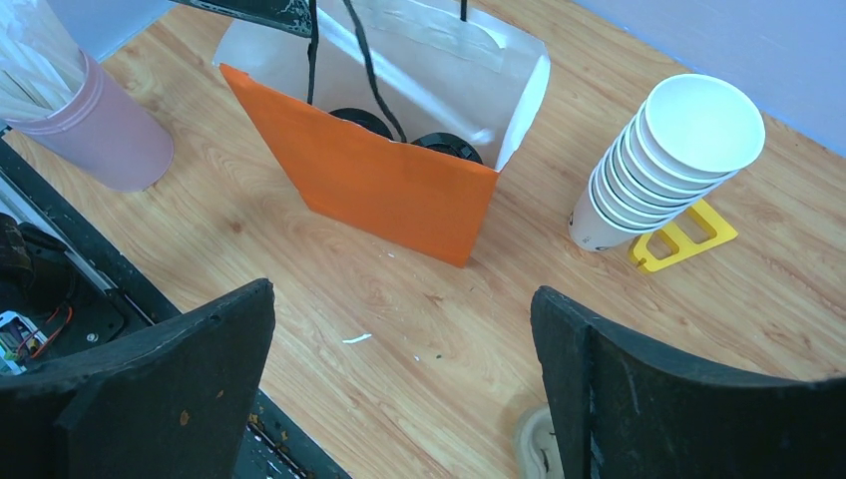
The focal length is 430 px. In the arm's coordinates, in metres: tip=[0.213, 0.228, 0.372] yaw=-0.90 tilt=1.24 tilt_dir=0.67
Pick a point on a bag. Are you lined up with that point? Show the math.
Bag: pixel (459, 79)
Spot straight below the gripper: (412, 364)
Error right in the picture ~ 0.041 m
Error up in the picture ~ 0.225 m
Picture right, in the arm's axes = (cos(yaw), sin(yaw)) = (cos(-0.90), sin(-0.90)) = (0.622, -0.783)
Picture up, in the arm's axes = (-sin(yaw), cos(yaw)) = (0.783, 0.622)
Move = error right * picture right + error up * picture up = 0.041 * (0.622, -0.783) + 0.225 * (0.783, 0.622) = (0.202, 0.108) m
New position = tip + move = (0.213, 0.228) + (0.202, 0.108) = (0.415, 0.336) m
Length of the move = sqrt(0.202**2 + 0.108**2) = 0.229 m
Lined up (within 0.02 m)? 0.229 >= 0.02, so no
